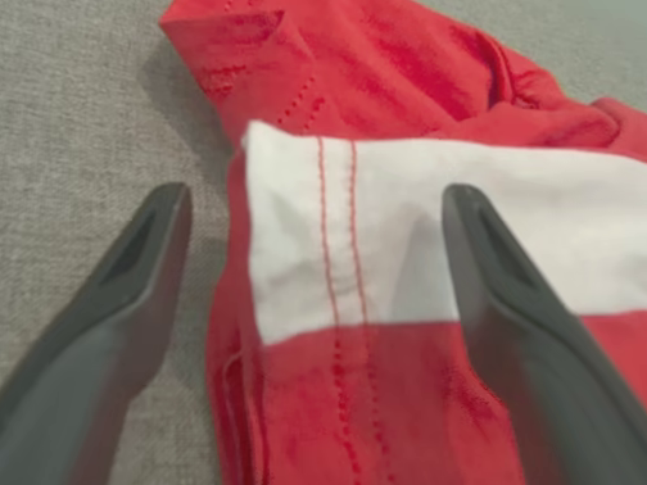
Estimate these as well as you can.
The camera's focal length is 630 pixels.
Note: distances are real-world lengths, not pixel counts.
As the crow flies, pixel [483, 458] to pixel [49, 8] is 141 millimeters.
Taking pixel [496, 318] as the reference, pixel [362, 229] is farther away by 28 millimeters.
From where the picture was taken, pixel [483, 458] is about 114 millimeters away.
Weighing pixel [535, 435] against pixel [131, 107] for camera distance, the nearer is pixel [535, 435].
